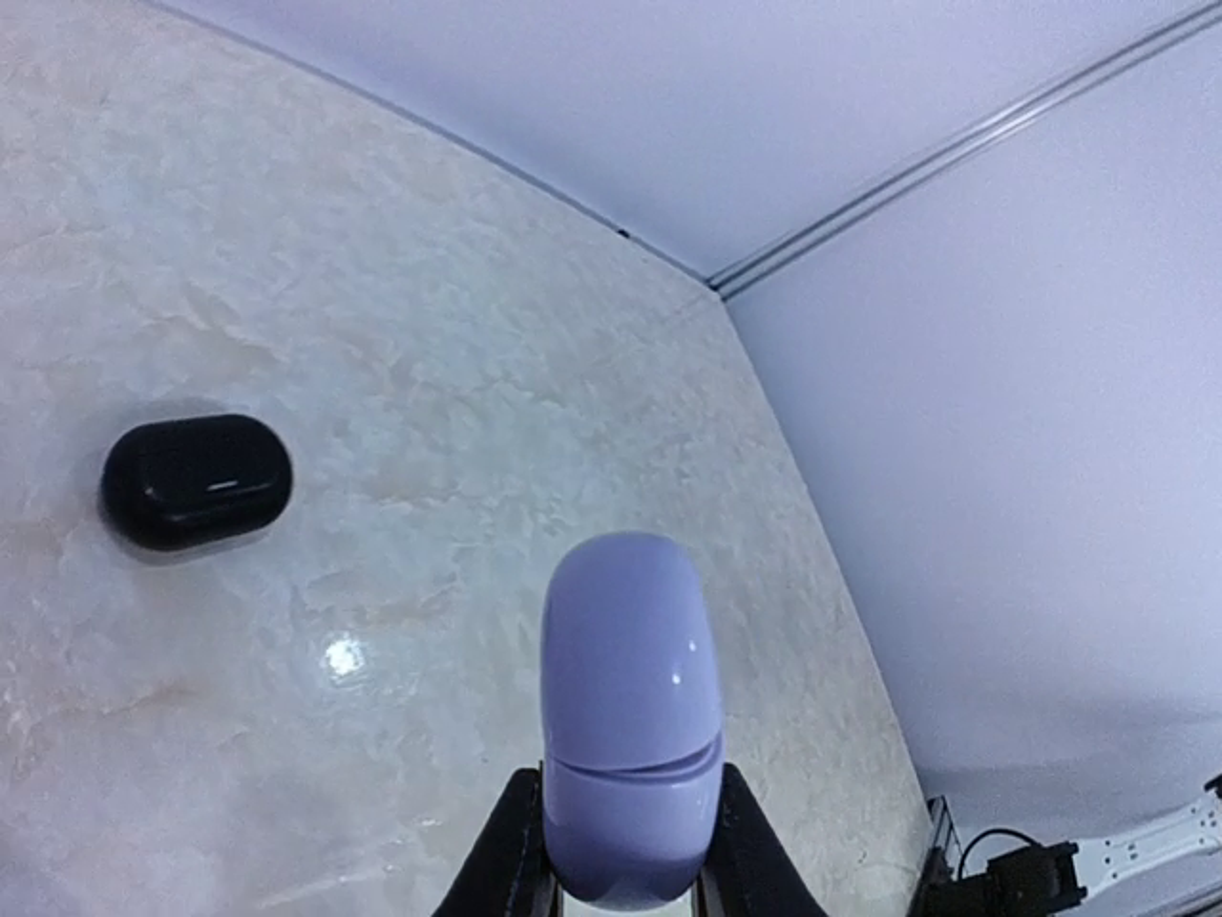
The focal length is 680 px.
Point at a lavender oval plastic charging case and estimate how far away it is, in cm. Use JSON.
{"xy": [634, 755], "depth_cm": 6.7}
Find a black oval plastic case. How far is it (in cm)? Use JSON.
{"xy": [193, 482], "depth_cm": 17.0}
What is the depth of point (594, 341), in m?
0.480
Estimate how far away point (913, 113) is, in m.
0.651
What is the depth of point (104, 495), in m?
0.156
